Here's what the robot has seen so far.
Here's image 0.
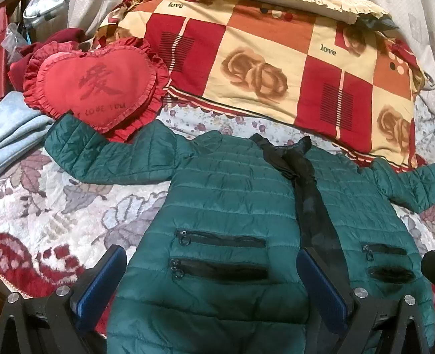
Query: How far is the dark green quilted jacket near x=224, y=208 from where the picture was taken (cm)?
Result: 28.8
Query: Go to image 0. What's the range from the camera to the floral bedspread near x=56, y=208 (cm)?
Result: 32.2
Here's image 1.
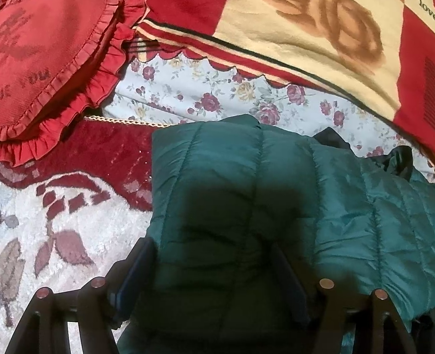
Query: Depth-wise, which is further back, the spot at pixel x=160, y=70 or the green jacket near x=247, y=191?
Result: spot at pixel x=160, y=70
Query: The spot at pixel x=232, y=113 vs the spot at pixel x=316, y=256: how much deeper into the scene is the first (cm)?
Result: 15.2
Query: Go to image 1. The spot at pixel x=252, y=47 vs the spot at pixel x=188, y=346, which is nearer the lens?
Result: spot at pixel x=188, y=346
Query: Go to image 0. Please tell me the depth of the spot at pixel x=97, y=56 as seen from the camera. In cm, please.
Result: 46.1
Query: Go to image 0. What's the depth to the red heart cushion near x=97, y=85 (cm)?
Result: 45.2
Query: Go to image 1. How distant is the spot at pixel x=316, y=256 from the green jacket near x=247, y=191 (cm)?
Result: 5.5
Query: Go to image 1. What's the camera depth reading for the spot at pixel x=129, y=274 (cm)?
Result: 7.6
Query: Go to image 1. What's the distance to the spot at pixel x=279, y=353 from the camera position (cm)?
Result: 6.8
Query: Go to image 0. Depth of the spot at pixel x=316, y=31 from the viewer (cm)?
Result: 48.8
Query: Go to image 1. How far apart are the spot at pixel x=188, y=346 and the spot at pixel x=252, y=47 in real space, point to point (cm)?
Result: 28.5
